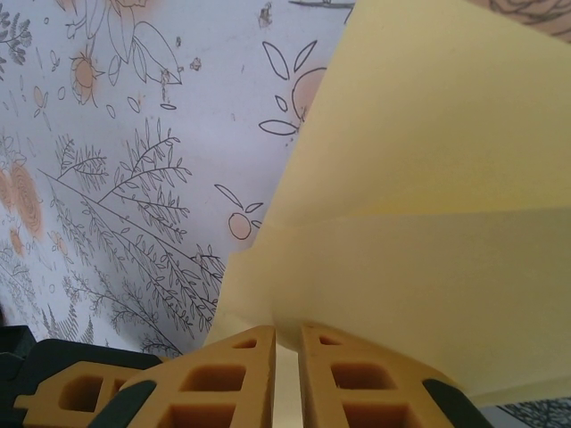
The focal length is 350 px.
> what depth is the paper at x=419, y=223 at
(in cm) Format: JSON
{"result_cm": 6}
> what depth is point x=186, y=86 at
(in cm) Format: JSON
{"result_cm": 10}
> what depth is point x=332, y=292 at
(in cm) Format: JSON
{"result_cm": 8}
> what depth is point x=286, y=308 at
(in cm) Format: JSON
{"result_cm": 9}
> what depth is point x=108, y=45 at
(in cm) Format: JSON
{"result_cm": 12}
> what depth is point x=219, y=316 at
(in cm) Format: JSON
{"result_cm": 11}
